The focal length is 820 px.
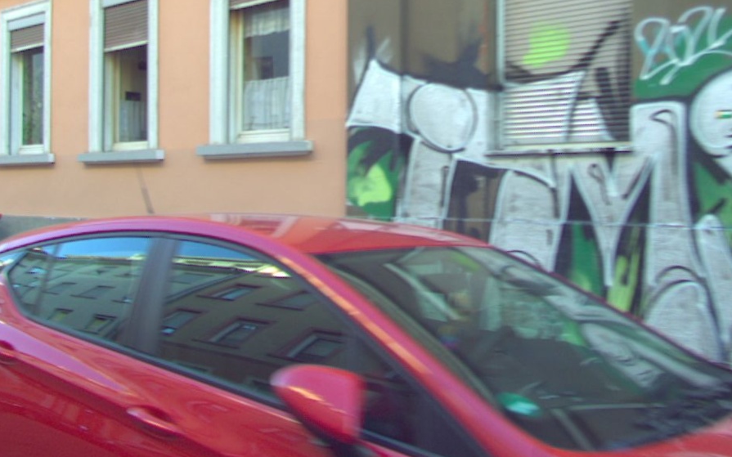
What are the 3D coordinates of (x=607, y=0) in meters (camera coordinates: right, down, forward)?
(1.75, -1.63, 6.00)

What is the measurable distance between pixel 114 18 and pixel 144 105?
1.22 m

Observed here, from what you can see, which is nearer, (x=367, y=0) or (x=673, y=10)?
(x=673, y=10)

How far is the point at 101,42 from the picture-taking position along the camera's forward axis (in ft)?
31.2

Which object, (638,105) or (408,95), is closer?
(638,105)

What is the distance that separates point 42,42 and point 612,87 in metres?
7.58

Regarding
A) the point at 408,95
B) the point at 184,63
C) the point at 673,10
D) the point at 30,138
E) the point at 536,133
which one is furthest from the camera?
the point at 30,138

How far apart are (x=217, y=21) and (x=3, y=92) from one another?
4.37m

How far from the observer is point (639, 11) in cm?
566

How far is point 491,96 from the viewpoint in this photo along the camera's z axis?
251 inches

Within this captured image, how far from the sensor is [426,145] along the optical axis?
6.72 metres

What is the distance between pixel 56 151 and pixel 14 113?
138 cm

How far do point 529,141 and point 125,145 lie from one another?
5147 millimetres

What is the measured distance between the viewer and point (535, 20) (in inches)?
249

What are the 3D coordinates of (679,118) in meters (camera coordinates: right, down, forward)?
(2.07, -0.72, 5.54)

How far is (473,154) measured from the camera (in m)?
6.48

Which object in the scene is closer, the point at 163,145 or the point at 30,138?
the point at 163,145

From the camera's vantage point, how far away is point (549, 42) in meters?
6.27

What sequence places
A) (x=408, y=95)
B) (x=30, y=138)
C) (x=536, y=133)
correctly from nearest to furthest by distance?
(x=536, y=133) < (x=408, y=95) < (x=30, y=138)

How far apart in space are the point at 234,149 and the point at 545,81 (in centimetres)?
316

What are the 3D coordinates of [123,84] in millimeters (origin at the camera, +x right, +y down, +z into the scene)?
(-3014, -1730, 9860)

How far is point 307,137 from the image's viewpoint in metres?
7.48

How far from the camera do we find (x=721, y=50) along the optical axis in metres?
5.36
